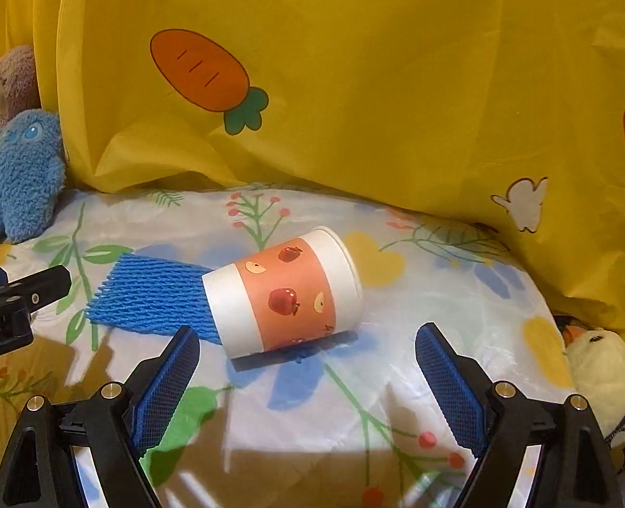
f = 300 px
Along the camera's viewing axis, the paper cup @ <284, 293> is 154 mm out.
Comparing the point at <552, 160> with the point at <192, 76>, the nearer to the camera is the point at <552, 160>.
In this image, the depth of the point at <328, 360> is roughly 183 mm.
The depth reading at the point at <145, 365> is 82 mm.
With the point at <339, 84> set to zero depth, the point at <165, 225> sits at 59 mm.
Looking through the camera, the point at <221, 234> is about 270 mm away.
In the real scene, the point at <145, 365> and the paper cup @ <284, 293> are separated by 84 mm, point to point.
